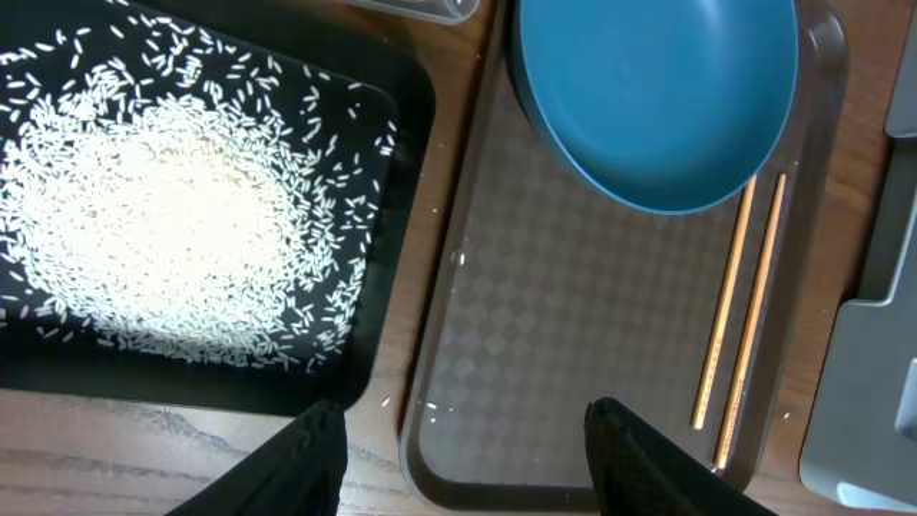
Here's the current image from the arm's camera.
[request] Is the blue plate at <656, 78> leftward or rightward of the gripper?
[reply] Right.
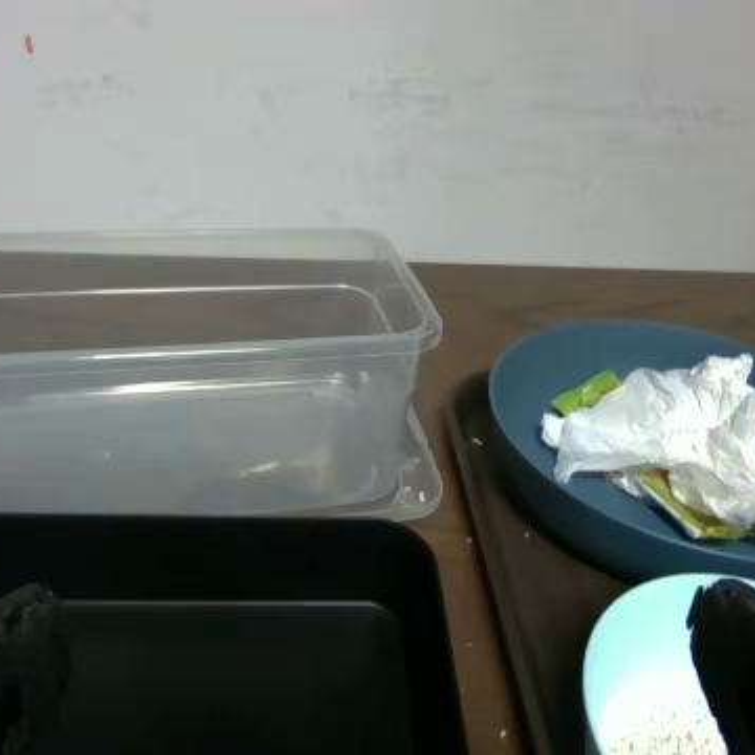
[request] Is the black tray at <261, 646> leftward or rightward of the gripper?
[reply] Left.
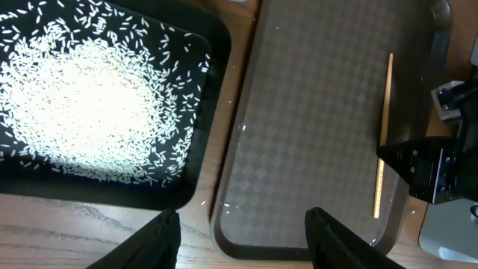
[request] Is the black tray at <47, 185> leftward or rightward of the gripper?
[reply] Left.
